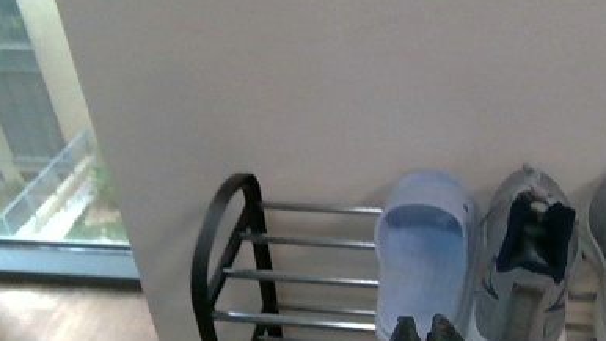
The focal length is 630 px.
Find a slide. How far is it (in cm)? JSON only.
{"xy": [421, 256], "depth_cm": 60.0}
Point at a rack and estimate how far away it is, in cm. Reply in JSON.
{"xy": [225, 267], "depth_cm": 62.6}
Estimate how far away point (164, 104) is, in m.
0.685
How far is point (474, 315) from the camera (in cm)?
50.2
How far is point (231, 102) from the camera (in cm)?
67.5
